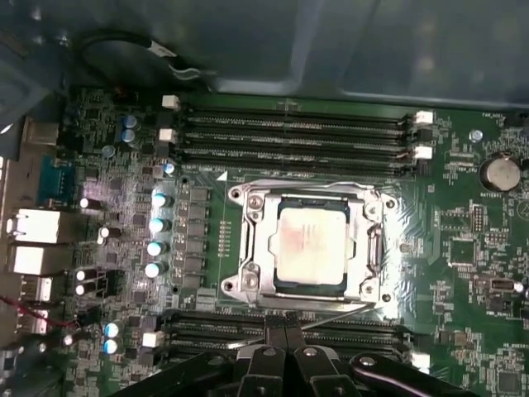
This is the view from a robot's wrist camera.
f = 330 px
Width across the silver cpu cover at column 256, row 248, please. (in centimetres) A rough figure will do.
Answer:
8cm.
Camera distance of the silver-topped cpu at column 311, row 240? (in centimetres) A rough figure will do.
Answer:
19cm.
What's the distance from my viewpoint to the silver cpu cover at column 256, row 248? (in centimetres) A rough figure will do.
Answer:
19cm.
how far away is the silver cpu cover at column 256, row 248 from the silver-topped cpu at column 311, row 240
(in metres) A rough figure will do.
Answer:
0.03m.
